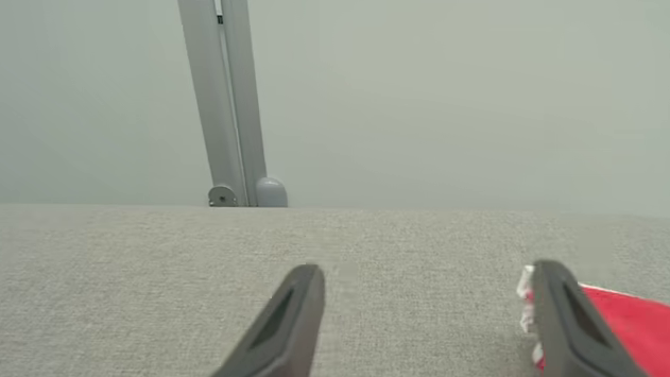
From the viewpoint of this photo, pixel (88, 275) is 324 mm away.
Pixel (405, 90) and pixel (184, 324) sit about 446 mm from each other.
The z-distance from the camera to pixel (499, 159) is 672 mm.
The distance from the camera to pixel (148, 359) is 257 mm.
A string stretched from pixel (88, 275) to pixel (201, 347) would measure 103 mm.
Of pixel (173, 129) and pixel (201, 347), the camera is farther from pixel (173, 129).
